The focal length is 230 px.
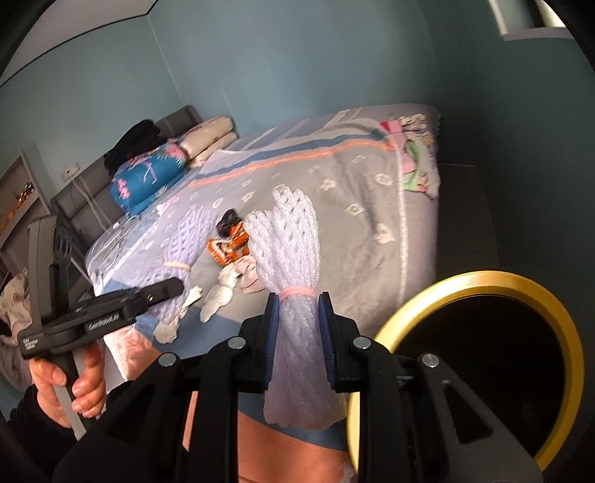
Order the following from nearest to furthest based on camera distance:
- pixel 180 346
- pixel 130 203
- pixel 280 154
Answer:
pixel 180 346 < pixel 280 154 < pixel 130 203

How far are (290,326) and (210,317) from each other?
34.4 cm

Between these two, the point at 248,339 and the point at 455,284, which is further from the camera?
the point at 455,284

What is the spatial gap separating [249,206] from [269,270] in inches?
22.79

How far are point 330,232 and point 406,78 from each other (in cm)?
138.2

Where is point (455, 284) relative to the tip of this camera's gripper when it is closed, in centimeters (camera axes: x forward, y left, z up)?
(8.0, -17.4, -1.2)

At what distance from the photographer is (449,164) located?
133.9 cm

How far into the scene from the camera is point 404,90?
1166mm

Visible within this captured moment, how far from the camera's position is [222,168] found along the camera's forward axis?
110.6 cm

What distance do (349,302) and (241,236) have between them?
0.299 m

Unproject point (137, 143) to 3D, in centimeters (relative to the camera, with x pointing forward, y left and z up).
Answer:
(131.2, 124.2, 75.0)

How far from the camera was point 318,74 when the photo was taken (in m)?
1.362

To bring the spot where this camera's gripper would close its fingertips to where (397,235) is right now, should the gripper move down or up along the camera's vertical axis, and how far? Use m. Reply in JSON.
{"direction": "up", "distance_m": 0.046}

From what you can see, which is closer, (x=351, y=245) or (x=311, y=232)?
(x=311, y=232)

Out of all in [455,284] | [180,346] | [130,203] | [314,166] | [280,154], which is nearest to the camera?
[455,284]

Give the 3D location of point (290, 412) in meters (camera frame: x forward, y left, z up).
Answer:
(0.081, 0.004, -0.076)

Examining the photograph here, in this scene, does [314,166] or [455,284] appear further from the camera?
[314,166]

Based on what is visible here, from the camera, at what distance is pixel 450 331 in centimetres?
21.6

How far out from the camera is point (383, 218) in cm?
41.6

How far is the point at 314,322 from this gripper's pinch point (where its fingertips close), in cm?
1.9

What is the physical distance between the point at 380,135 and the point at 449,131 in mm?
997

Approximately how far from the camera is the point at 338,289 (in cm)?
35.0

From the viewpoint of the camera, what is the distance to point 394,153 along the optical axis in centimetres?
57.9

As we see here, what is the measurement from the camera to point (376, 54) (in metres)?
1.059

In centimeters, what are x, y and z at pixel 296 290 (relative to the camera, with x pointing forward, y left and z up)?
(12.7, 0.1, -2.8)

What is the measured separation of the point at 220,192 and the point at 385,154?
64.5 centimetres

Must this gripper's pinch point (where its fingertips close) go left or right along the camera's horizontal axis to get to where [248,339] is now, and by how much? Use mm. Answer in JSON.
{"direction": "left", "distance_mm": 21}
